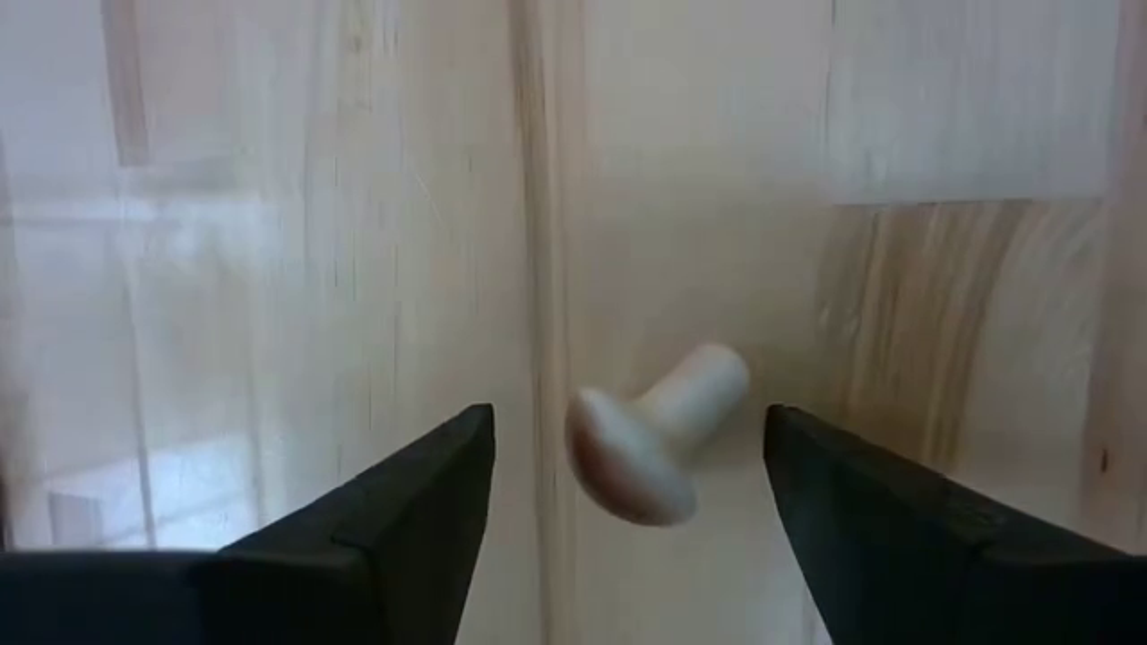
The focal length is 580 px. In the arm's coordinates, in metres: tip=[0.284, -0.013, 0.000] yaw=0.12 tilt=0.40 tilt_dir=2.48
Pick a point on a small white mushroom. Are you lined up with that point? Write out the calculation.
Small white mushroom: pixel (640, 447)
Spot straight below the gripper: (632, 429)
Offset right in the picture ≈ 0.004 m
Offset up in the picture ≈ 0.001 m
Picture right, in the arm's axes = (cos(yaw), sin(yaw)) = (cos(0.12), sin(0.12)) = (0.993, 0.120)
Picture up, in the arm's axes = (-sin(yaw), cos(yaw)) = (-0.120, 0.993)
Move = offset right × picture right + offset up × picture up = 0.004 × (0.993, 0.120) + 0.001 × (-0.120, 0.993) = (0.004, 0.001) m
Target = tip + move = (0.284, -0.013) + (0.004, 0.001) = (0.288, -0.012) m
Distance to move = √(0.004² + 0.001²) = 0.004 m
Lined up (within 0.02 m)? 0.004 < 0.02, so yes
